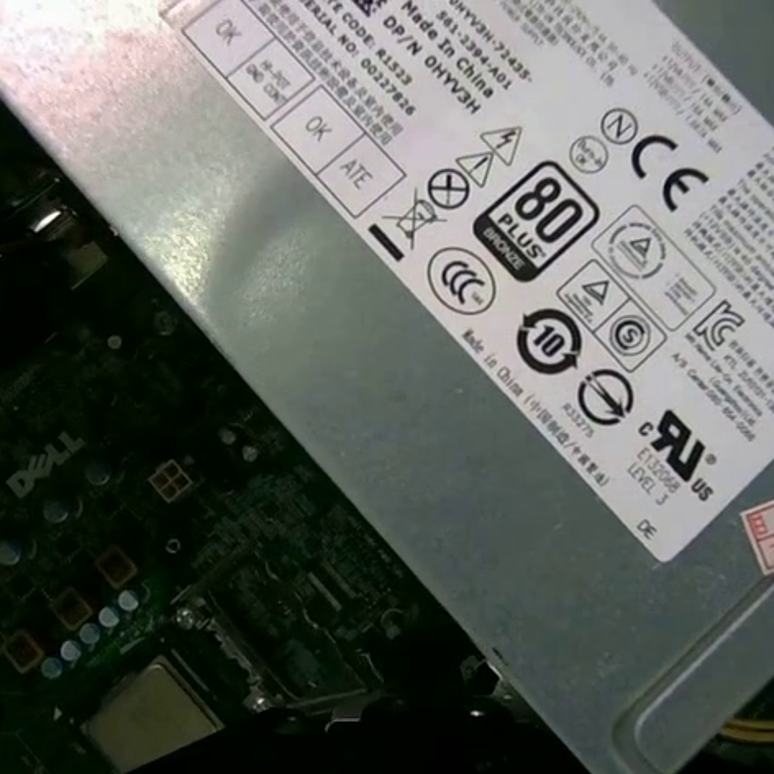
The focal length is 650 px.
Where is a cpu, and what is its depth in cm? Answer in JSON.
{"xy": [154, 714], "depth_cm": 19.4}
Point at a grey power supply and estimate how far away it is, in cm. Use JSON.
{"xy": [515, 248], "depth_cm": 6.9}
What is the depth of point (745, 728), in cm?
15.6
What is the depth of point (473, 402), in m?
0.068
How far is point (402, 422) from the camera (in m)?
0.067
